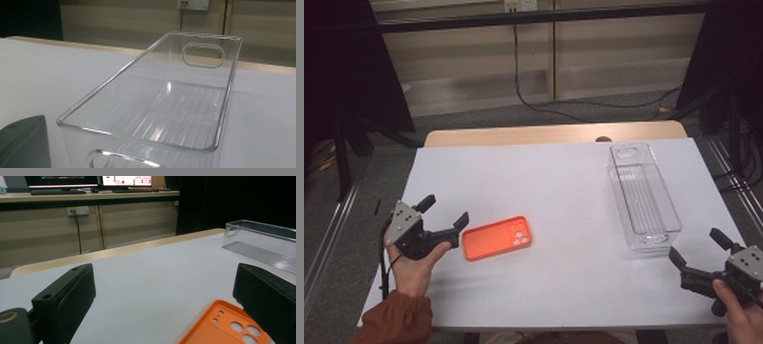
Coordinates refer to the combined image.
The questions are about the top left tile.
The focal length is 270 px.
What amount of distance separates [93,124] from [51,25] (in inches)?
54.62

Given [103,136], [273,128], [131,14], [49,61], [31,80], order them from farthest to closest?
[131,14] → [49,61] → [31,80] → [273,128] → [103,136]

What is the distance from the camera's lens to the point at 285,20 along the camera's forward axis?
4.580 ft

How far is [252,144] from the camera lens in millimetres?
263

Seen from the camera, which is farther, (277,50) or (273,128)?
(277,50)

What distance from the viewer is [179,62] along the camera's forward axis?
1.281 ft

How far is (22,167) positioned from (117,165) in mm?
110

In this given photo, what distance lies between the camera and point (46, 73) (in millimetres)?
444

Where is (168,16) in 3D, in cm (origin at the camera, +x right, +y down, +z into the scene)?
(11.8, -38.0, 157.7)

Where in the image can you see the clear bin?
(163,121)

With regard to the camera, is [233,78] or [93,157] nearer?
[93,157]

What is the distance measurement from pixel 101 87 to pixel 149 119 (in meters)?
0.11

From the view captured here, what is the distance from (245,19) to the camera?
1.46 metres

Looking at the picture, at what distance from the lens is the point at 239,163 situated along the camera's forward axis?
9.37 inches

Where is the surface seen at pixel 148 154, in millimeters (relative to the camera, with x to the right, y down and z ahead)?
(0, 40, 151)

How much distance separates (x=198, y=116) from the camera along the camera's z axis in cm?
31.2

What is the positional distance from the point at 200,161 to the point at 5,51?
0.54 meters

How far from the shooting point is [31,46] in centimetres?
59.0
